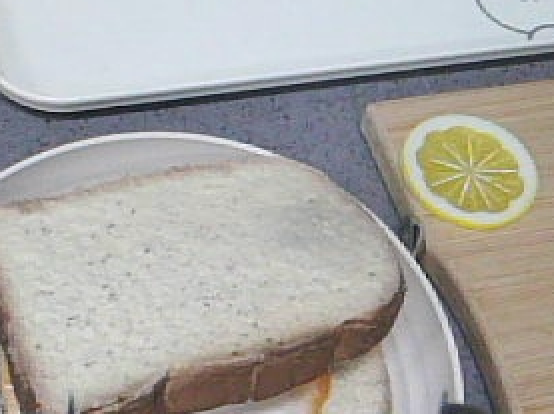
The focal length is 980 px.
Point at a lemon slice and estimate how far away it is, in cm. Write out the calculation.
Pixel: (469, 169)
Endpoints: (402, 149), (535, 193)
Size in pixels = √((535 − 402)² + (193 − 149)²) = 140 px
Physical size ≈ 5.8 cm
Distance = focal length × physical size / size in pixels = 980 × 5.8 / 140 = 40.6 cm
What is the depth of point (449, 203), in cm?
39.7
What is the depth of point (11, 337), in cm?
30.3
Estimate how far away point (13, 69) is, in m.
0.426
